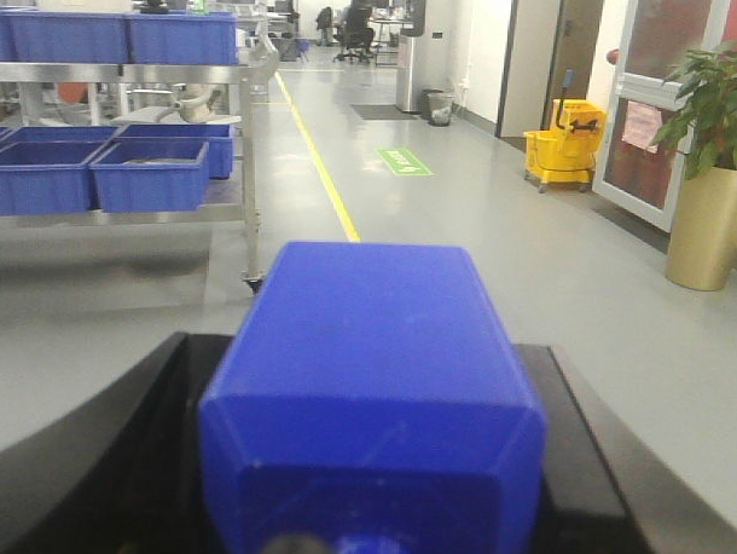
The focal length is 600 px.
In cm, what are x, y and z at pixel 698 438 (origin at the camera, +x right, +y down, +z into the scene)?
(90.7, 44.2, 170.2)

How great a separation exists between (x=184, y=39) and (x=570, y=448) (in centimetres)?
196.2

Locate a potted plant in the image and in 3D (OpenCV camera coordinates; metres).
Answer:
(712,168), at (1.285, -0.407, 2.275)

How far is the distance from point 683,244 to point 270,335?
266.3 centimetres

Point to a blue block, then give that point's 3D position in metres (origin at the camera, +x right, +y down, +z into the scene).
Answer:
(370, 374), at (0.000, 0.013, 0.079)

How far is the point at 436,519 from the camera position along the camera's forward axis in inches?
2.82

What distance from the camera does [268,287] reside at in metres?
0.104

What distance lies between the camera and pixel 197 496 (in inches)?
3.43

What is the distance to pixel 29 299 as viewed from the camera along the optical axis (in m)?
2.275

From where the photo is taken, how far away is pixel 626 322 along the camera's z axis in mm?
2243

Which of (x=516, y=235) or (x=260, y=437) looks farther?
(x=516, y=235)

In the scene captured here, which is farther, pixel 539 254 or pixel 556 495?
pixel 539 254

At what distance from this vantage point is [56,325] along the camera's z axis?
82.88 inches

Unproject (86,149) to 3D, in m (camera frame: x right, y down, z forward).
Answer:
(-1.013, -0.458, 2.103)

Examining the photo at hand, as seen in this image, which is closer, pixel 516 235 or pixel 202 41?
pixel 202 41

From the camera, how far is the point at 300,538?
7.2cm

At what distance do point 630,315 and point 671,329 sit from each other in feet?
0.474

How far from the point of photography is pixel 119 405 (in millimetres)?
84

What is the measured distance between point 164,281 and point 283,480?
2.507 meters
